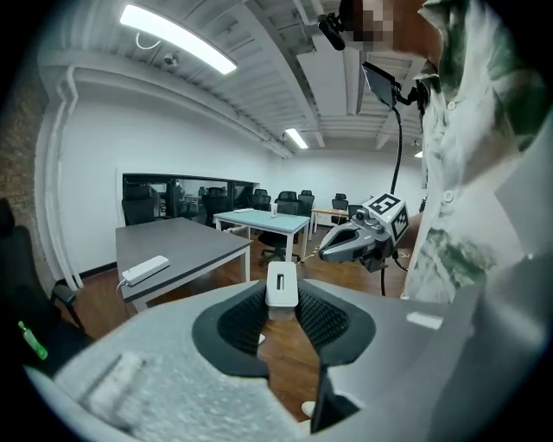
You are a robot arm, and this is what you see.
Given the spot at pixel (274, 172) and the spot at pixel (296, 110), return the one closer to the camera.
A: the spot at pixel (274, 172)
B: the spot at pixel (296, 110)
B

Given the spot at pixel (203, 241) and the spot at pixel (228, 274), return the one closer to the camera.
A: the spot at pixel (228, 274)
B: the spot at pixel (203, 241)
B

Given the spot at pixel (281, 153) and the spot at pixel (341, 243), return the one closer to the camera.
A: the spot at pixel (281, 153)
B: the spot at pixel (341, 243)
B

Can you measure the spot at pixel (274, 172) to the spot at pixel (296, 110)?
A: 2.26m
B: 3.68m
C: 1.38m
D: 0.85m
A

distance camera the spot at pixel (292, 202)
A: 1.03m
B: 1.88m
B

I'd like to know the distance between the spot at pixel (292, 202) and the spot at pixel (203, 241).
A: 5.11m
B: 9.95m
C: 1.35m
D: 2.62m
C

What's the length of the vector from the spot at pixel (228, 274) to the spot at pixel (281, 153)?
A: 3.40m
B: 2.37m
A

